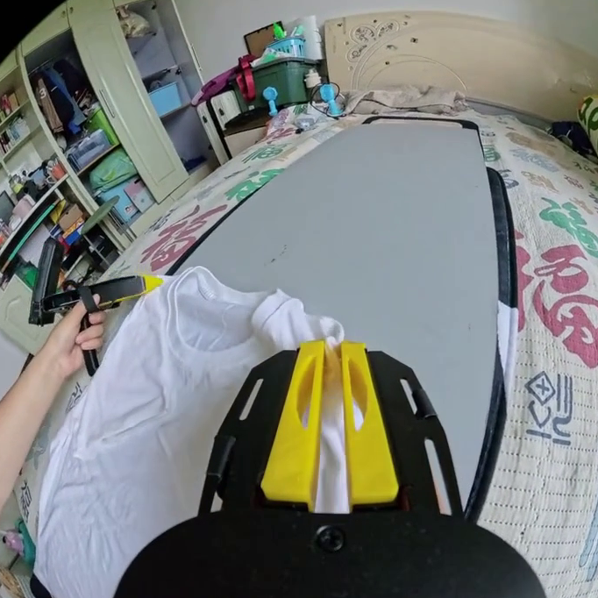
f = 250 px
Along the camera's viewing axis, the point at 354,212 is 52.4 centimetres out.
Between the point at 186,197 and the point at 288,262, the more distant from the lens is the point at 186,197.
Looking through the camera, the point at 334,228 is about 50.0 centimetres away.
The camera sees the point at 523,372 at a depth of 22.5 centimetres.
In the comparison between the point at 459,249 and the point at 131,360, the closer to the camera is the point at 459,249.
